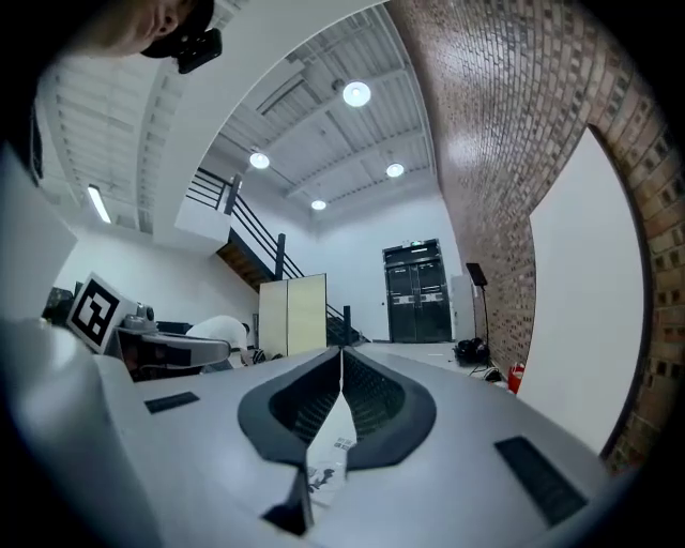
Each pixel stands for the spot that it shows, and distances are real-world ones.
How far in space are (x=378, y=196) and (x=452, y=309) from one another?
15.927ft

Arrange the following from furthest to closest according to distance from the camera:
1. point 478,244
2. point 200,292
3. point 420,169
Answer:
point 420,169
point 200,292
point 478,244

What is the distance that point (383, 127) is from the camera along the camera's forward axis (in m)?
3.732

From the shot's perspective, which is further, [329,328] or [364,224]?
[364,224]

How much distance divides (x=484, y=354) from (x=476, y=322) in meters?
1.099

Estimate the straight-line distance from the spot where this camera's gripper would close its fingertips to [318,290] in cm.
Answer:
264.9

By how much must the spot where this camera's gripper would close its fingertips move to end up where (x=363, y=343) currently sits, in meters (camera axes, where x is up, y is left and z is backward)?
(-2.400, -0.692, -5.076)

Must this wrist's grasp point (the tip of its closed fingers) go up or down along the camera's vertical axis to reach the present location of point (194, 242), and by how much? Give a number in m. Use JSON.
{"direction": "up", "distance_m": 0.639}

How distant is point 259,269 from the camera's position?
3754mm

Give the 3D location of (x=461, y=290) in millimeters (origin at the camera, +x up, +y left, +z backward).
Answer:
(-497, -2931, -3471)

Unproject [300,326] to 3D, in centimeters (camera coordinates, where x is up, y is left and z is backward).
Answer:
(-100.4, 76.1, -274.2)

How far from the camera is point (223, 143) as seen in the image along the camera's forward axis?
11.447 ft

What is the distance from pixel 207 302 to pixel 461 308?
6339 mm

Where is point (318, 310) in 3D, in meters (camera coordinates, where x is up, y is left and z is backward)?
(-0.672, 0.410, -2.630)

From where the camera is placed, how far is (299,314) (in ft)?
9.203

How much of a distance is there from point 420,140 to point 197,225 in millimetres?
6306

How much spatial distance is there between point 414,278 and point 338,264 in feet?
9.632

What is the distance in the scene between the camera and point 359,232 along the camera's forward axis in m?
6.307

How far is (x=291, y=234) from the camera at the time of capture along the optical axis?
6.033 m

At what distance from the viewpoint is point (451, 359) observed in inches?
110.60

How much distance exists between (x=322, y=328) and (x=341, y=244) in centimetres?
452.7

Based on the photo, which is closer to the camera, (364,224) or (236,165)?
(236,165)

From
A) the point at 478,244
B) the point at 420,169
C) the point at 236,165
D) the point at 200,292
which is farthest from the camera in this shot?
the point at 420,169

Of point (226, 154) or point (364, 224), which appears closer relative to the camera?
point (226, 154)

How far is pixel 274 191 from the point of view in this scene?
5595 mm

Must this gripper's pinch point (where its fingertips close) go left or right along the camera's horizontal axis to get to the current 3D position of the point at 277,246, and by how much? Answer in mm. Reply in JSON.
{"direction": "left", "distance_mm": 1740}

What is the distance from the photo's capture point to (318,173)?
5.281m
